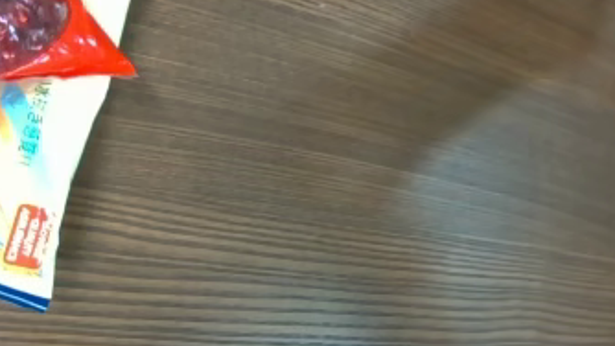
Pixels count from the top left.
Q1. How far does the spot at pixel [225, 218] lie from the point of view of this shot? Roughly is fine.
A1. 35 cm or so.

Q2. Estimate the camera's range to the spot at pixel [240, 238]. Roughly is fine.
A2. It's roughly 36 cm from the lens.

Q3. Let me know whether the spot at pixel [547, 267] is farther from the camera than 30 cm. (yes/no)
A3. Yes

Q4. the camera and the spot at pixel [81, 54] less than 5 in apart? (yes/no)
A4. No

